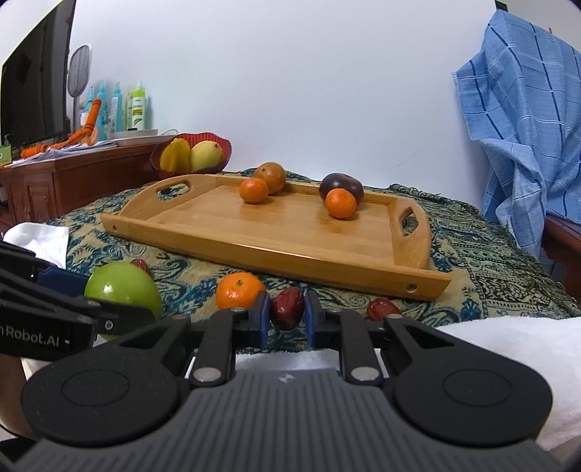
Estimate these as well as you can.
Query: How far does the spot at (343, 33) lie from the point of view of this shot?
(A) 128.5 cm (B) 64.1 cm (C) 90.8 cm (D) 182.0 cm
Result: (B)
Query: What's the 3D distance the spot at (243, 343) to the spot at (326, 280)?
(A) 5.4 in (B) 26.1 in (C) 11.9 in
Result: (A)
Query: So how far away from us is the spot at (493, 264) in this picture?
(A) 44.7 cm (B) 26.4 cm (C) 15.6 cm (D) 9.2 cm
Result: (B)
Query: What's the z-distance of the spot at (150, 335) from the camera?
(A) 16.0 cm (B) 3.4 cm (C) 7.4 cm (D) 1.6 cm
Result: (C)
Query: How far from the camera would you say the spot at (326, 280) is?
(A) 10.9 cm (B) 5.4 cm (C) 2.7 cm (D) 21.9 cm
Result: (D)
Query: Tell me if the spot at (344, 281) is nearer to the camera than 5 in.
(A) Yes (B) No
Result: (B)
